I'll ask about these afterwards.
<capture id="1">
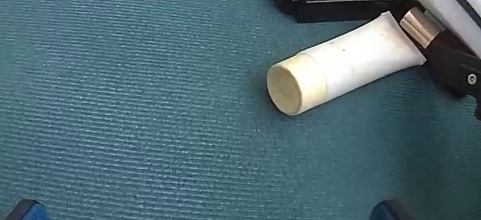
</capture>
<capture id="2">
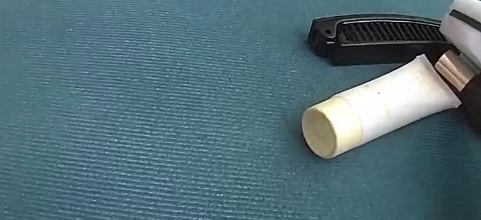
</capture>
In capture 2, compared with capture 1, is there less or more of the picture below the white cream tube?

less

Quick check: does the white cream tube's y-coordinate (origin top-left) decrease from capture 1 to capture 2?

no

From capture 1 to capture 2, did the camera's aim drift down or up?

up

